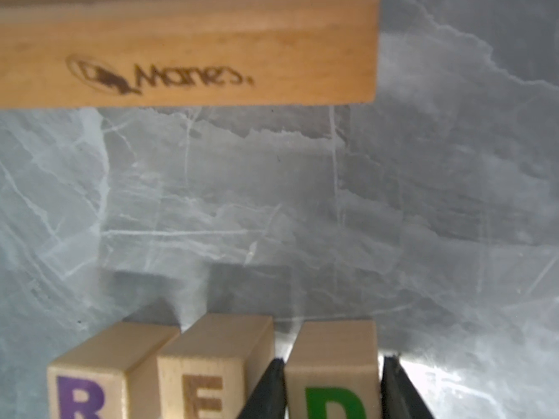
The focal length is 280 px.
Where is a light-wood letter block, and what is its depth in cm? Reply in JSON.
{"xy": [331, 369], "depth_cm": 8.6}
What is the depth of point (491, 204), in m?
0.104
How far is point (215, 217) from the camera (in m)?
0.115
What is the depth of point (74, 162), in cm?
11.9
